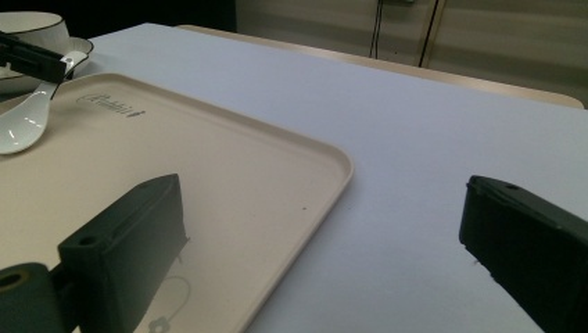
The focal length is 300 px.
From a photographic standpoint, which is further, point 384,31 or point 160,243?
point 384,31

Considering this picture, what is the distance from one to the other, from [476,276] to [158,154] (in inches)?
10.32

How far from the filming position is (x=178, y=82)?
0.405 m

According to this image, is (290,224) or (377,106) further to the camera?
(377,106)

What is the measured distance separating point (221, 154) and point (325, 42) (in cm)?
142.3

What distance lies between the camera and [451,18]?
1.252 m

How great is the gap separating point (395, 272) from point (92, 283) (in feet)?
0.546

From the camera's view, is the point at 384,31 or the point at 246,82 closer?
the point at 246,82

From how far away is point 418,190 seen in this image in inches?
9.46

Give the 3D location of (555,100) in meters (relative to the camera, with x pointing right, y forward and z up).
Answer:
(0.360, 0.411, 0.090)

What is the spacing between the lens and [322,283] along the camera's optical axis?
0.178 metres

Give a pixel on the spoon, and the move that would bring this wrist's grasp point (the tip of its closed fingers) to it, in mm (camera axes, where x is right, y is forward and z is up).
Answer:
(24,121), offset (-268, 175, 50)

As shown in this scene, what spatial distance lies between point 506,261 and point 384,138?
0.231 metres

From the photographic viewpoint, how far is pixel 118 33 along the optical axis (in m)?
0.594

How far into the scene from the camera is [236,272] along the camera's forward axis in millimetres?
181

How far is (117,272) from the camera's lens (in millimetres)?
61

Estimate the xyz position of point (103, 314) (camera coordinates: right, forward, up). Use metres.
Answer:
(-0.038, 0.060, -0.030)

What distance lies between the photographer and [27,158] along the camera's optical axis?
0.268 metres
